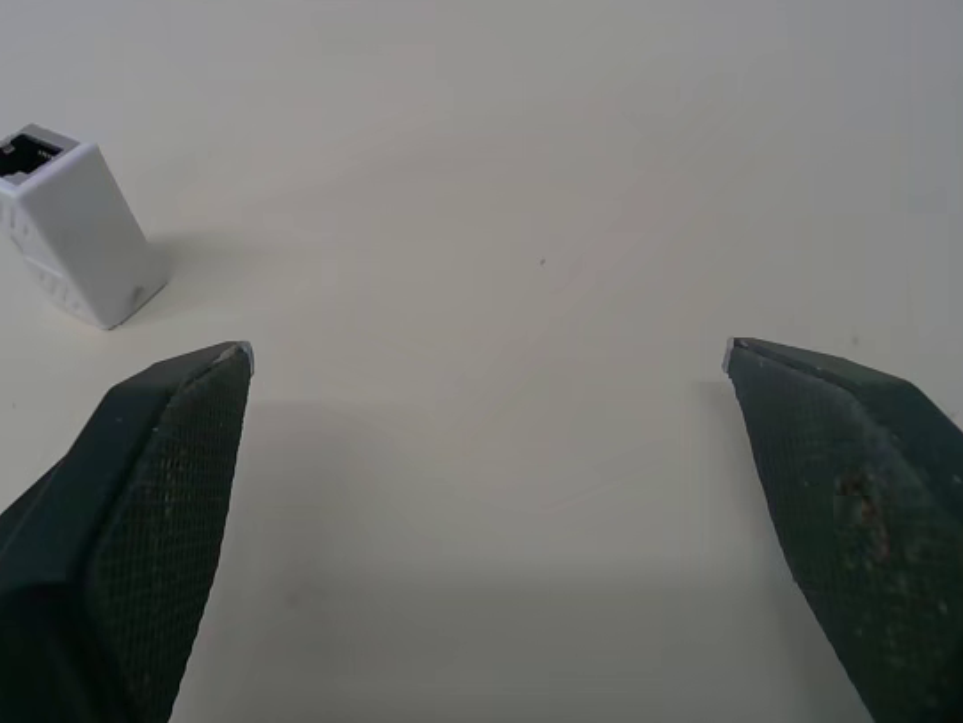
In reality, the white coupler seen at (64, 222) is 0.022 m wide.
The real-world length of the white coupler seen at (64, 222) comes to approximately 0.039 m.
